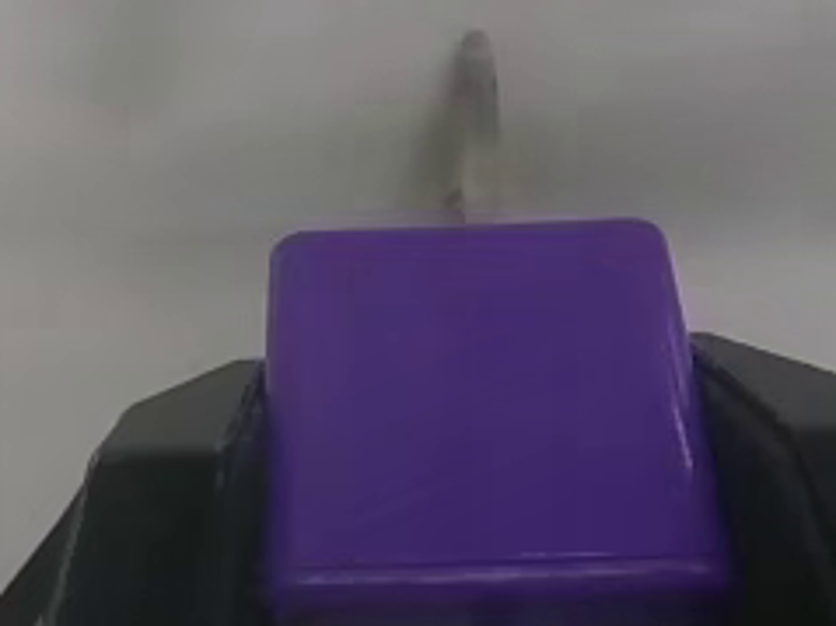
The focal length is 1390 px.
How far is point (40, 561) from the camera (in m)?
0.075
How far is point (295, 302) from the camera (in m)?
0.095
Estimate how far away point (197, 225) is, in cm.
13.5
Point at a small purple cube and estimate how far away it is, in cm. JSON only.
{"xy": [484, 487], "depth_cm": 8.4}
